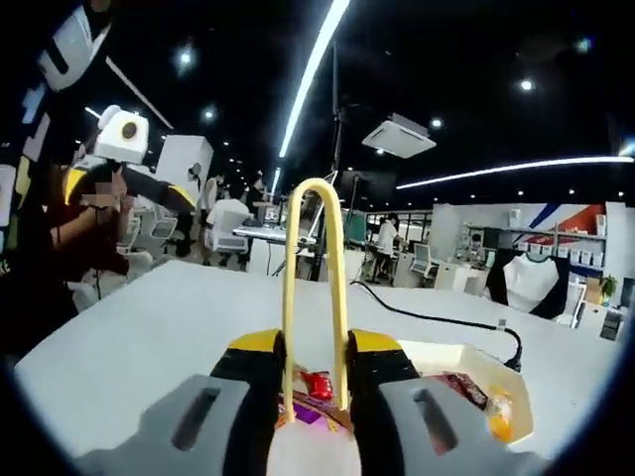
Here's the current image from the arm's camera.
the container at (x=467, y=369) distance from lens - 0.18 metres
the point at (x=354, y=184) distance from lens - 1.89 metres
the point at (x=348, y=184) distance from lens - 1.99 metres
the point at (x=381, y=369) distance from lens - 0.06 metres
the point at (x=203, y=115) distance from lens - 3.32 metres
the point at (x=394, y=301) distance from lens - 0.53 metres
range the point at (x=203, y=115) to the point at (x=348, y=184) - 3.54 metres
